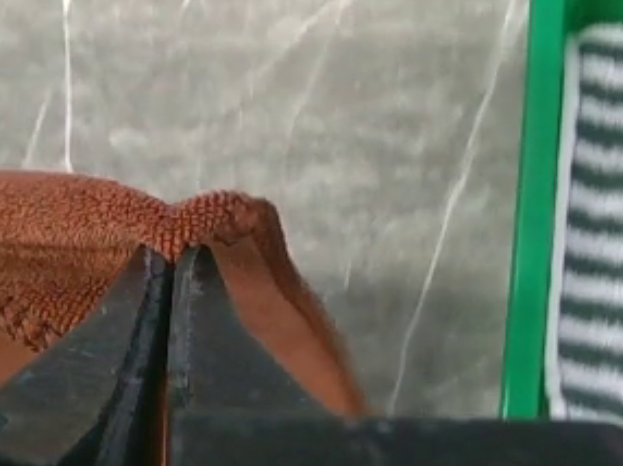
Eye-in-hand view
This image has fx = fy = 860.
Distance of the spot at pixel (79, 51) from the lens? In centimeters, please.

41.1 cm.

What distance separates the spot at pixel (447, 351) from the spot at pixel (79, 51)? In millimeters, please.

224 mm.

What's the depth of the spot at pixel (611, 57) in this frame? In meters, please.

0.330 m.

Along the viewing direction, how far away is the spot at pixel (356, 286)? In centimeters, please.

36.7 cm.

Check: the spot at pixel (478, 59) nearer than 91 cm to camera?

Yep.

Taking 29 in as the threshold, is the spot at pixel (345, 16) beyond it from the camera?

Nope.

